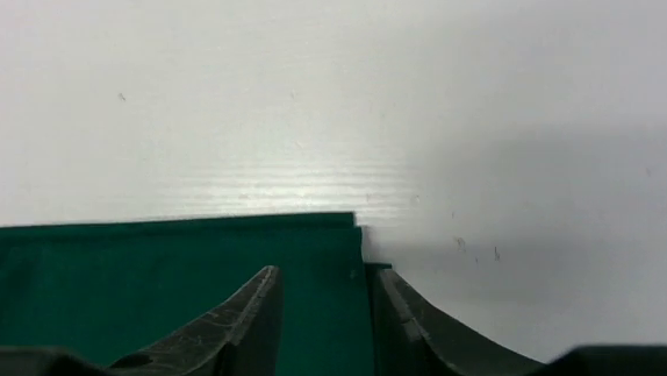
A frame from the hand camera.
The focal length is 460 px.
L/R of the green cloth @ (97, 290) w.r.t. gripper	left
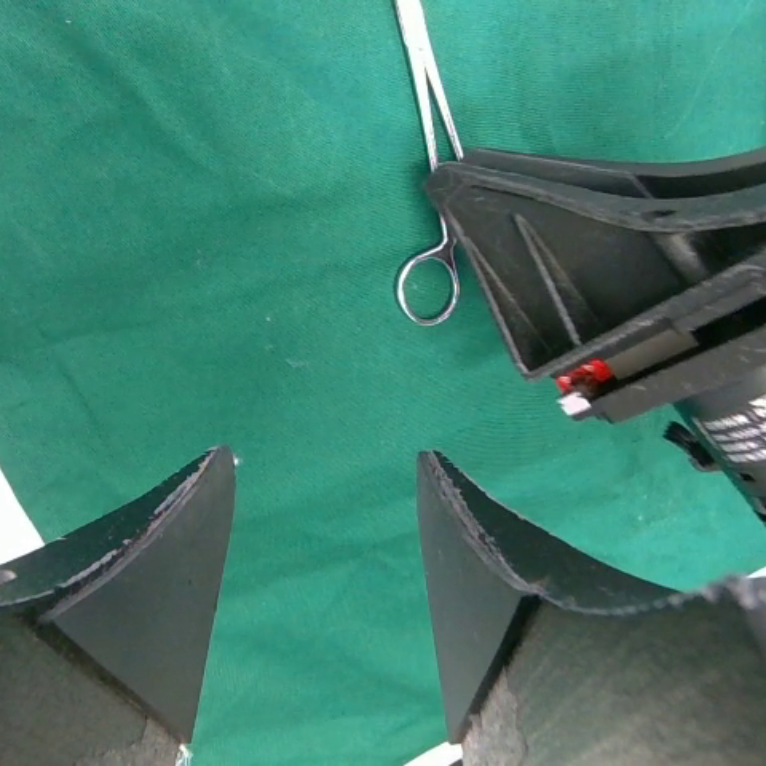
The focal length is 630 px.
L/R of the green cloth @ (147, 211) w.r.t. gripper	left
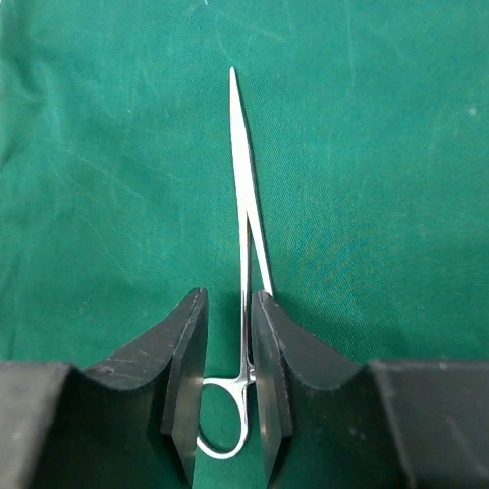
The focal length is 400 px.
L/R of the green cloth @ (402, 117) w.r.t. gripper	right
